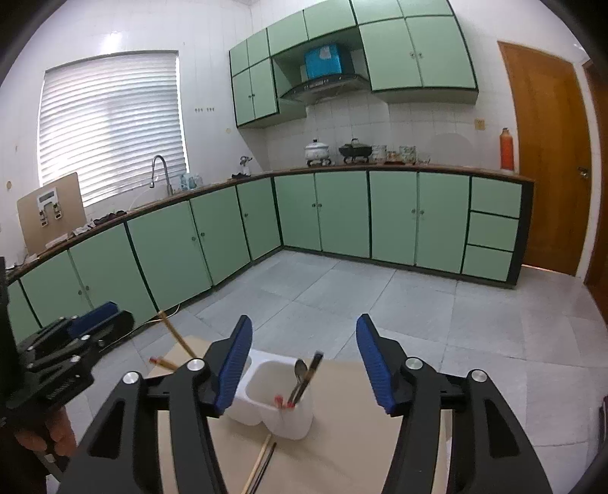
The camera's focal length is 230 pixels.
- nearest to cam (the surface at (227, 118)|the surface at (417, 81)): The surface at (417, 81).
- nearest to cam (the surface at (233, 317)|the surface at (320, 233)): The surface at (233, 317).
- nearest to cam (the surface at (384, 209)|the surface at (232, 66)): The surface at (384, 209).
